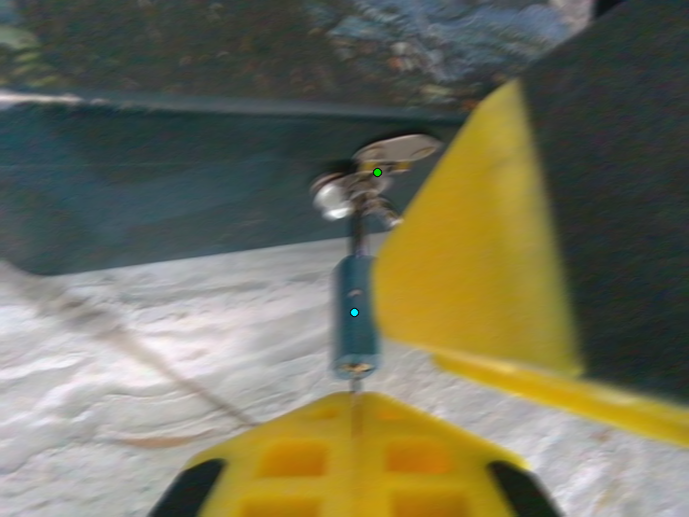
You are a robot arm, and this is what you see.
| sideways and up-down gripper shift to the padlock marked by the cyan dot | left 0.0in, then up 0.8in |
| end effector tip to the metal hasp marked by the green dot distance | 2.2in |
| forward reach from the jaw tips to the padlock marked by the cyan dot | 0.4in |
